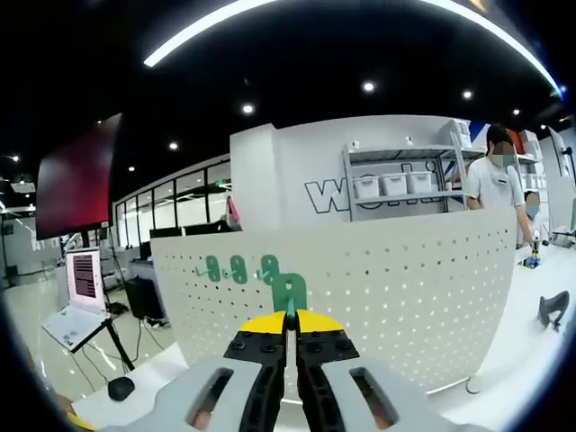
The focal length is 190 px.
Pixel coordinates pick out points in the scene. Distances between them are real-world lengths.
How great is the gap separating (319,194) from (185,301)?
2.482m

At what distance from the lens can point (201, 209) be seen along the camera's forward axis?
3757 mm

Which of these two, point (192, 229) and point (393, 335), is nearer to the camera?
point (393, 335)

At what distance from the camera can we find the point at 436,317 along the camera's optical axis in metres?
0.192

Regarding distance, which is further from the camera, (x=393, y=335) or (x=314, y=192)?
(x=314, y=192)

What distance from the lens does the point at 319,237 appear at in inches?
9.25

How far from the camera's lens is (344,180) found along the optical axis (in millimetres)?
2549

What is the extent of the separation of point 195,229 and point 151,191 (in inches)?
94.15

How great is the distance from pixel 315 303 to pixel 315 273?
4.5 centimetres

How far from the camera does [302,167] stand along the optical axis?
2708 millimetres

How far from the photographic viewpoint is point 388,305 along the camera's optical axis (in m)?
0.213

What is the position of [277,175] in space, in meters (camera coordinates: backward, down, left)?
(-2.641, -0.665, 0.191)

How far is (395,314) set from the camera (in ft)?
0.690

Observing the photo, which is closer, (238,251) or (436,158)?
(238,251)

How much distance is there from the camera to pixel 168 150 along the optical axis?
330.0cm

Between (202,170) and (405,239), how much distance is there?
13.945ft

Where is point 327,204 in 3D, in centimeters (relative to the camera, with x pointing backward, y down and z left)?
(-263.2, -25.3, -50.5)
